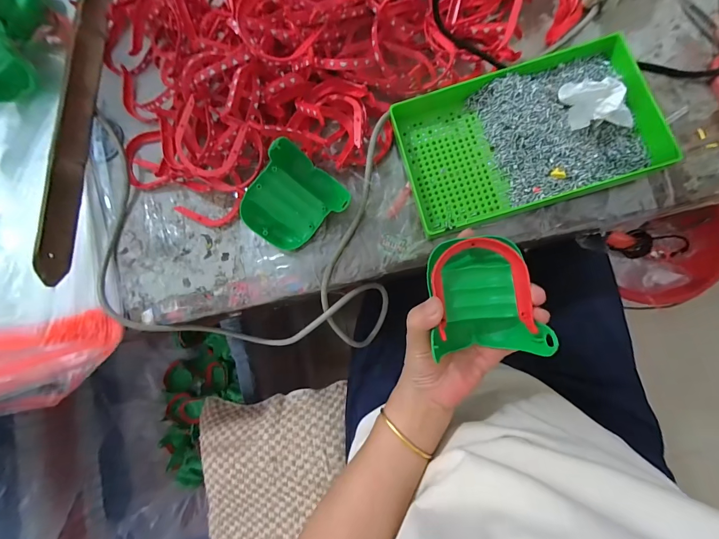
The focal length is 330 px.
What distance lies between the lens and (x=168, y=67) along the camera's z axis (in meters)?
0.395

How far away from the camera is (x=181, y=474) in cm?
89.4

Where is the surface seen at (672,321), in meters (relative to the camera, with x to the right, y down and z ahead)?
(0.884, 0.147, 0.918)

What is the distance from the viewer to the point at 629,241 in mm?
719

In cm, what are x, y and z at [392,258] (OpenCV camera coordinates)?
(3.7, -1.2, 36.3)

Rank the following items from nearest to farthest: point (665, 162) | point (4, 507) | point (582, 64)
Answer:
1. point (665, 162)
2. point (582, 64)
3. point (4, 507)

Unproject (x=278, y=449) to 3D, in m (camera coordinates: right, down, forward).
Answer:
(-0.120, 0.267, 0.482)

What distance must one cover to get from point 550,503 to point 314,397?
36.4cm

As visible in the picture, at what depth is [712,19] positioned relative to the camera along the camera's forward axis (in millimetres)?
360

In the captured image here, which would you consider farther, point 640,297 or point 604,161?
point 640,297

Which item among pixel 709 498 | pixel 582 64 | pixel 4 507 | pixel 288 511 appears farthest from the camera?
pixel 709 498

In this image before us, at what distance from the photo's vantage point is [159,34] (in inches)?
16.20

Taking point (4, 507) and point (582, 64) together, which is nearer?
point (582, 64)

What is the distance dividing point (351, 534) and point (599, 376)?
324mm

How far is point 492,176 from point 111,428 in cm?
108.7

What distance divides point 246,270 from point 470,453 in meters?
0.288

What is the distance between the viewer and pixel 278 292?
14.58 inches

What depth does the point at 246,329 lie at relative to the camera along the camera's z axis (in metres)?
0.650

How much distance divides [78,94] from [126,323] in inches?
10.94

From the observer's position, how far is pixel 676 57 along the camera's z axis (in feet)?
1.192

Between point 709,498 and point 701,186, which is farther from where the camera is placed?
point 709,498

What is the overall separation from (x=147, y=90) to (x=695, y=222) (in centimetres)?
109.2

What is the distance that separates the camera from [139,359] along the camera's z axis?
923 millimetres
